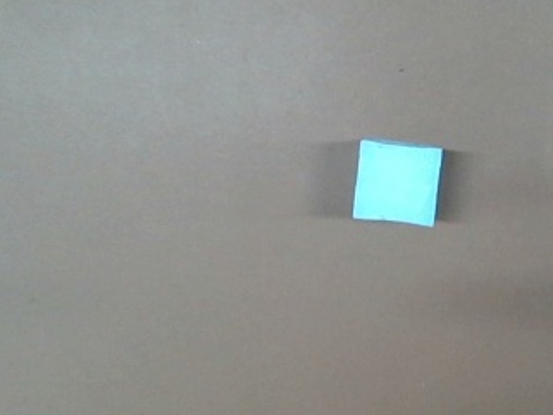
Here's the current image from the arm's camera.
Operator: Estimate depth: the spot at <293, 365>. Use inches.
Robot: 22.8 inches
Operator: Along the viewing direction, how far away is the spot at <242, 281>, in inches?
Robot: 22.8 inches
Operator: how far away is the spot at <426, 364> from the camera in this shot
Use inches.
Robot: 22.0 inches
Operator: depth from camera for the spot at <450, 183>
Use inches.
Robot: 21.3 inches
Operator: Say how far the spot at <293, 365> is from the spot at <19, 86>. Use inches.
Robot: 12.8 inches
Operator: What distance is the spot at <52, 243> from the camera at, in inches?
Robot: 23.9 inches
